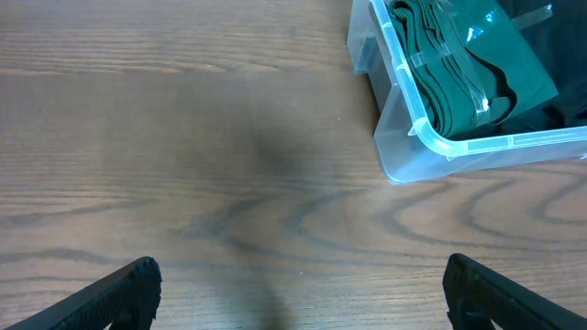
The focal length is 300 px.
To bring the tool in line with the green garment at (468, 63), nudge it right.
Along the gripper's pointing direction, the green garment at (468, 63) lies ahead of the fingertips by 224 millimeters.
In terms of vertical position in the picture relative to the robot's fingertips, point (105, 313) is further down.
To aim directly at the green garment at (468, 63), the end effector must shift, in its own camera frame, up.
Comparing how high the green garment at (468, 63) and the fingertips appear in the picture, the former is higher.
